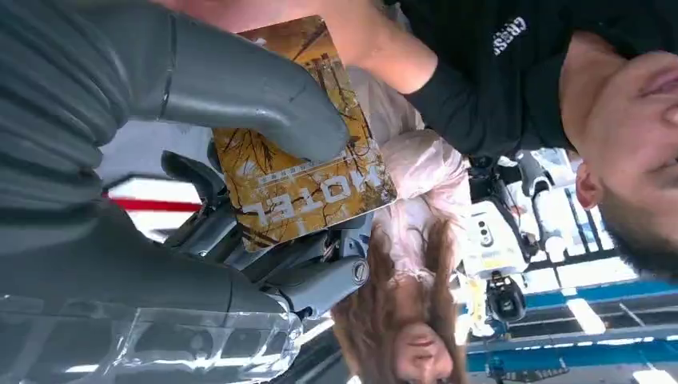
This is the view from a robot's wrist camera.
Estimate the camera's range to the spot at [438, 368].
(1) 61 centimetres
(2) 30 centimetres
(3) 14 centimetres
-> 1
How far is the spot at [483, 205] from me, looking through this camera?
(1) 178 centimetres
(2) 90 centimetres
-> 1
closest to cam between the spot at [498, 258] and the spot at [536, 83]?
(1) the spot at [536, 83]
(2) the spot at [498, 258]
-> 1
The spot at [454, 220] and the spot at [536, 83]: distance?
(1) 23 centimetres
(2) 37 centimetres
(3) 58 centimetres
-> 2
